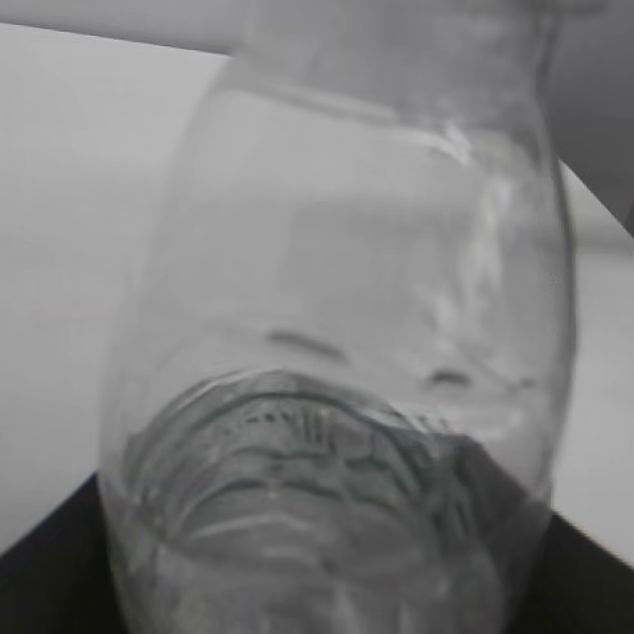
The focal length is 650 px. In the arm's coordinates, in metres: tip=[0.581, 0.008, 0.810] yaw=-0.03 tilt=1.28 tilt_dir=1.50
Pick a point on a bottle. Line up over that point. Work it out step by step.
Bottle: at (340, 377)
Where the gripper would land: below the image
Offset right in the image ≈ 0.028 m
Offset up in the image ≈ 0.103 m
Image right, in the arm's axes = (cos(yaw), sin(yaw)) = (cos(-0.03), sin(-0.03)) = (1.000, -0.030)
Image up, in the arm's axes = (-sin(yaw), cos(yaw)) = (0.030, 1.000)
Move = offset right × image right + offset up × image up = 0.028 × (1.000, -0.030) + 0.103 × (0.030, 1.000) = (0.031, 0.102) m
Target = tip + move = (0.581, 0.008) + (0.031, 0.102) = (0.612, 0.110) m
Distance to move = √(0.031² + 0.102²) = 0.107 m
Lined up to begin with (within 0.02 m)? 0.107 ≥ 0.02, so no
